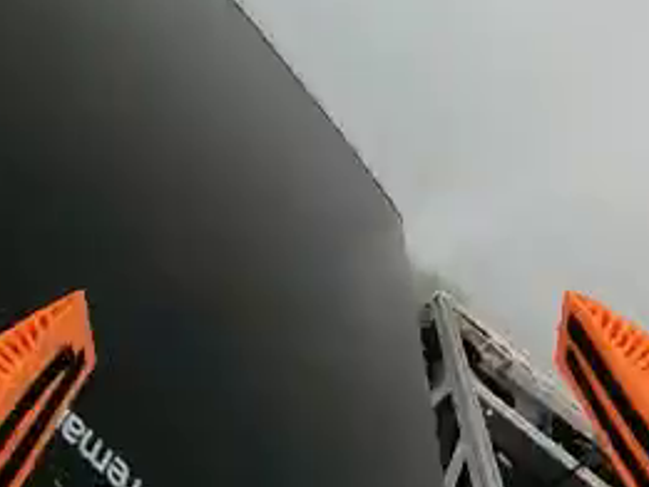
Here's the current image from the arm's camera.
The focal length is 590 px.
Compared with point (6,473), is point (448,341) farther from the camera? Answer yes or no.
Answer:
yes
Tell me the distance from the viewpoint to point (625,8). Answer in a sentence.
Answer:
Point (625,8) sits about 80.1 centimetres away.
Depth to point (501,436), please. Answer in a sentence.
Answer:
I'd estimate 69.0 centimetres.
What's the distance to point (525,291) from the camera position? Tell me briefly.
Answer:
97.7 centimetres.
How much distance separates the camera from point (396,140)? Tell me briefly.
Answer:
Maybe 89.6 centimetres.
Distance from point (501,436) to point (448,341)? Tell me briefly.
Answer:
Looks like 13.0 centimetres.
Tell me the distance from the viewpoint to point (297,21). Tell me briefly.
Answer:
Looks like 83.5 centimetres.
